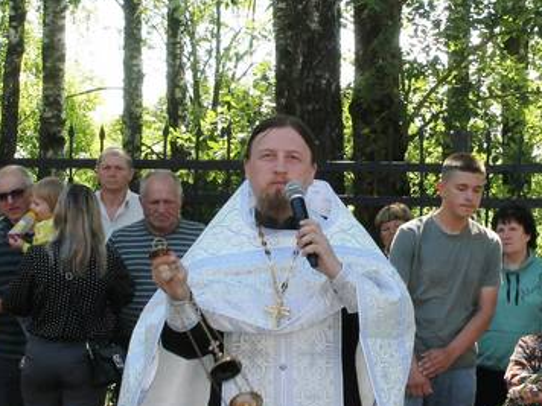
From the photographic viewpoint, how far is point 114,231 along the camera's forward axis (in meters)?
9.62

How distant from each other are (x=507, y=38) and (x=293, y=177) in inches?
377

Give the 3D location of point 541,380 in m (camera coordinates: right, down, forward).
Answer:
(1.23, 0.81, 7.81)

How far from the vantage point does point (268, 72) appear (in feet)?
57.1

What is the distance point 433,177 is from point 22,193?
6.65m

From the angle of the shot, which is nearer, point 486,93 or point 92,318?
point 92,318

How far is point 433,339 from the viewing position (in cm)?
851

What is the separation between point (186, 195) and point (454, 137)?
1853 mm

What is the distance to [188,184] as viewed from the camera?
12.7 meters

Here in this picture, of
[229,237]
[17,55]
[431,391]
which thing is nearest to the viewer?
[229,237]

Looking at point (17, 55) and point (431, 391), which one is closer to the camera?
point (431, 391)

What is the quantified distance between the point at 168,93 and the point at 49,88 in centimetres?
827

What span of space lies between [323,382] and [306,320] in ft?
0.75

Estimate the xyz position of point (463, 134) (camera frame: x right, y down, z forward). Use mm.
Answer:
(1285, -458, 11488)

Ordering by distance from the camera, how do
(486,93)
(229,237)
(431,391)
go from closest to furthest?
(229,237) → (431,391) → (486,93)

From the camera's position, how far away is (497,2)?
48.0 ft

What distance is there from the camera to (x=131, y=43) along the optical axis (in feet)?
104

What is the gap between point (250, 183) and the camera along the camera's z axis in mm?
5658

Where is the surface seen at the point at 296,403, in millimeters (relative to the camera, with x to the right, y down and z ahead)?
(81, 651, 5579)

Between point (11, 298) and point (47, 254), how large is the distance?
29cm

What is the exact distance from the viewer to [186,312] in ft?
17.8

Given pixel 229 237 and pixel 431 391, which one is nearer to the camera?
pixel 229 237

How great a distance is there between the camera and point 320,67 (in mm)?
13746
